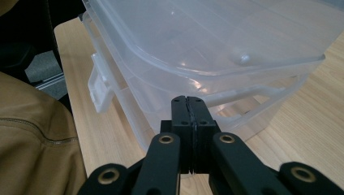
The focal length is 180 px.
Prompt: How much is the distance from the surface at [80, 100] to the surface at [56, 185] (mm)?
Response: about 146 mm

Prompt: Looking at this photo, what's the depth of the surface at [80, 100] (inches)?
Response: about 13.2 in

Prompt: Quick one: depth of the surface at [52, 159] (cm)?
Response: about 28.7 cm

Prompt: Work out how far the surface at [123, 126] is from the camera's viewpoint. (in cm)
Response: about 28.7 cm

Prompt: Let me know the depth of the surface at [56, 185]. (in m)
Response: about 0.262 m

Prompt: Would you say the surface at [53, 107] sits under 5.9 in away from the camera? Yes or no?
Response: no

